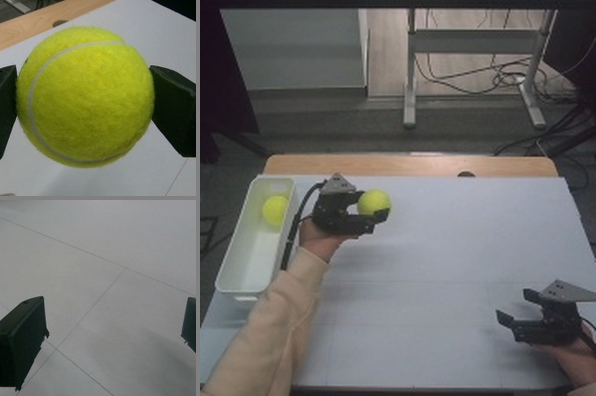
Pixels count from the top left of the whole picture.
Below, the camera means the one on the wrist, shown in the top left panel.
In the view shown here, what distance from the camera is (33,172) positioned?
196mm

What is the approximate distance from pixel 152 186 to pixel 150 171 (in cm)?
1.6

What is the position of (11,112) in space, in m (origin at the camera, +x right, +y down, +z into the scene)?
(-0.043, 0.007, 0.091)

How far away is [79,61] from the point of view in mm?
79

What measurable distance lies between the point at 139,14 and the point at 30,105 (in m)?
0.454

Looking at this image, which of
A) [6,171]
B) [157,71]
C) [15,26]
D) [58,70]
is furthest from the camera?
[15,26]

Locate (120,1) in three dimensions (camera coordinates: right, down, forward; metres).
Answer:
(0.055, -0.245, 0.500)

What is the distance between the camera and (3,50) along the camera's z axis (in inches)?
11.89

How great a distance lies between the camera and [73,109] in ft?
0.258

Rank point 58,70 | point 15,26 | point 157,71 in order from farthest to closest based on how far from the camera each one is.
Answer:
point 15,26, point 157,71, point 58,70

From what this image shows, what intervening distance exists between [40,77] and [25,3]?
6.618 feet

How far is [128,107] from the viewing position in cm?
8.5

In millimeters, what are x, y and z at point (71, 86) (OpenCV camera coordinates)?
(-11, -5, 78)

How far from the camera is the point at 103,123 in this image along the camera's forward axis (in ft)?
0.268

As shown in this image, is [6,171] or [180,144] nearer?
[180,144]

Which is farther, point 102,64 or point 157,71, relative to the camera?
point 157,71

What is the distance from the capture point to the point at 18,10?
1641mm

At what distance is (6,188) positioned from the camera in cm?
18.0

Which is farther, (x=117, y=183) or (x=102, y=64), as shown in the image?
(x=117, y=183)

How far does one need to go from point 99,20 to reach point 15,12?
1540mm

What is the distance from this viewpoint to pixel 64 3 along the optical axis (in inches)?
19.02

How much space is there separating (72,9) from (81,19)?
86 millimetres
